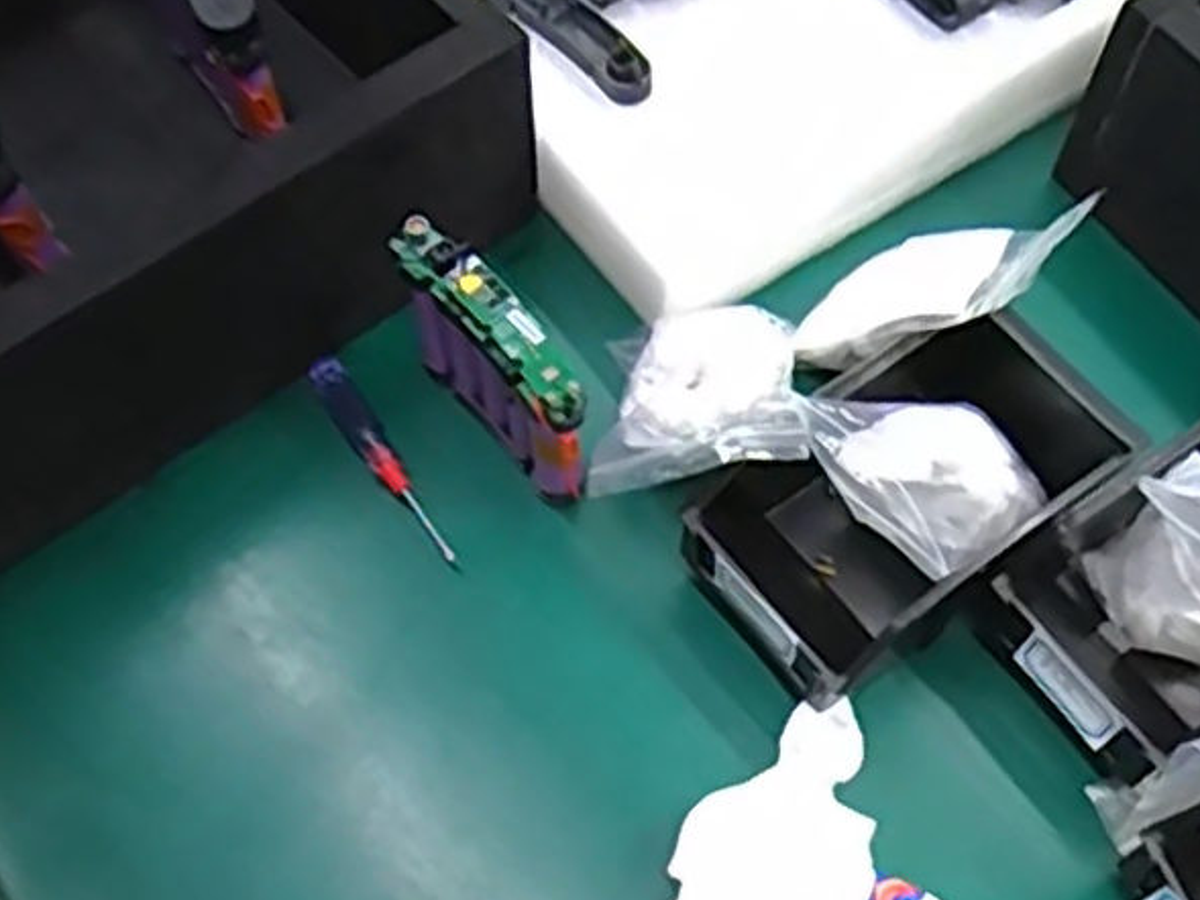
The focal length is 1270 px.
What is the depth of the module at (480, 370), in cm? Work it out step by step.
Edge pixels: (387, 243), (584, 463)
Actual size across the line of sight: about 13.1 cm
Apparent size = sqrt((584 - 387)^2 + (463 - 243)^2) = 295 px
Depth = focal length * actual size / apparent size = 1270 * 13.1 / 295 = 56.4 cm
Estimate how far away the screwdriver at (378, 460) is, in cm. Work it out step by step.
Edge pixels: (317, 362), (449, 567)
Actual size across the line of sight: about 11.4 cm
Apparent size = sqrt((449 - 317)^2 + (567 - 362)^2) = 244 px
Depth = focal length * actual size / apparent size = 1270 * 11.4 / 244 = 59.3 cm
